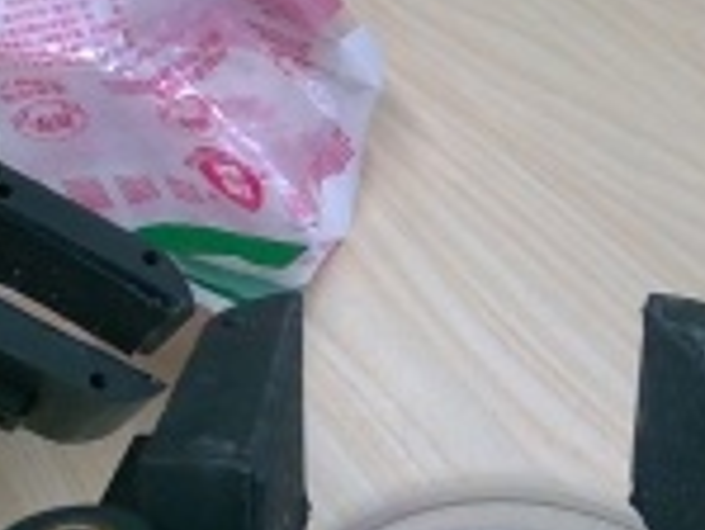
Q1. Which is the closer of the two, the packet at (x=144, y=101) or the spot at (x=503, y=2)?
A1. the packet at (x=144, y=101)

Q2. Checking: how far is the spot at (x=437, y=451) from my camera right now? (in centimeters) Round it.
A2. 26 cm

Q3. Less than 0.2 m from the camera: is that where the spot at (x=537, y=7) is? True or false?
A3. false

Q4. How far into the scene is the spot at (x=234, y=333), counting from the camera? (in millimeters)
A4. 94 mm

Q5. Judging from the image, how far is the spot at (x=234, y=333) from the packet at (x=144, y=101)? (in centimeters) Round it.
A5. 24 cm

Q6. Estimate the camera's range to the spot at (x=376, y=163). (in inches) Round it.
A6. 13 in

